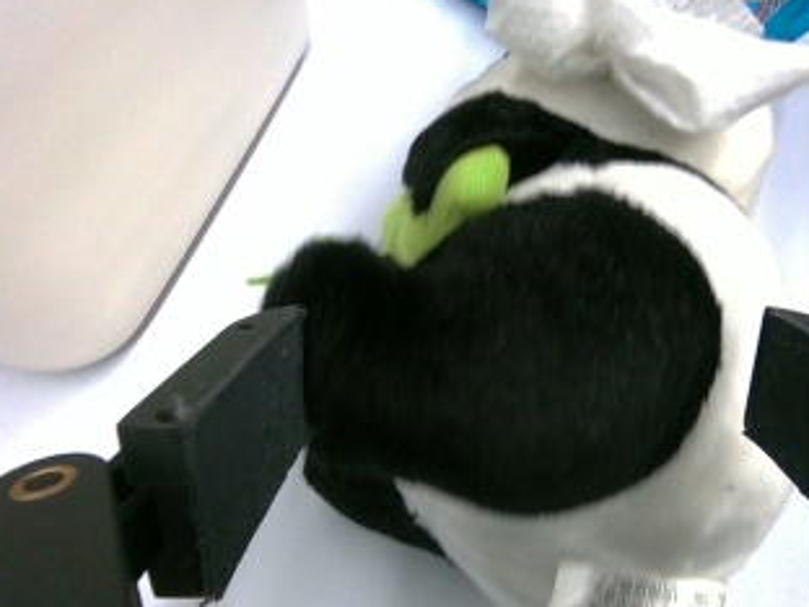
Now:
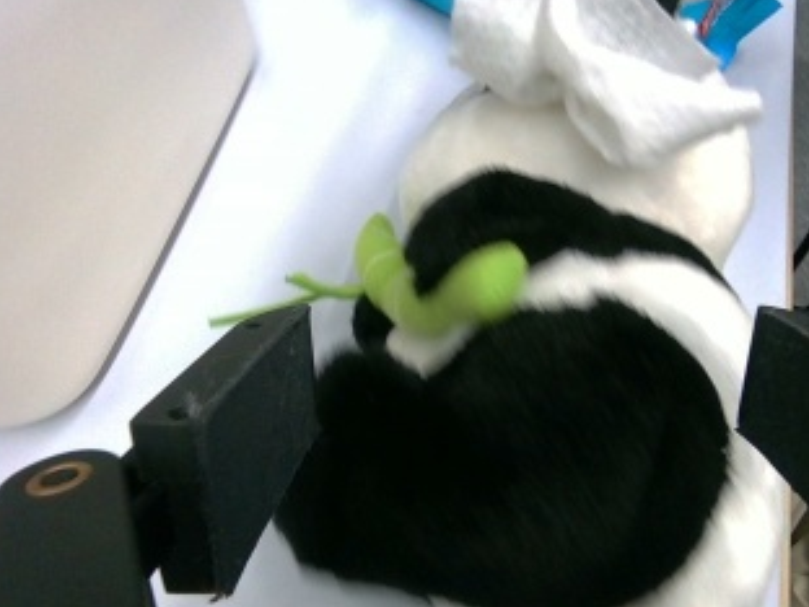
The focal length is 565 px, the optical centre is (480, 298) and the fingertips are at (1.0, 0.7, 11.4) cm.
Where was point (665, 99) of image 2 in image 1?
[742, 59]
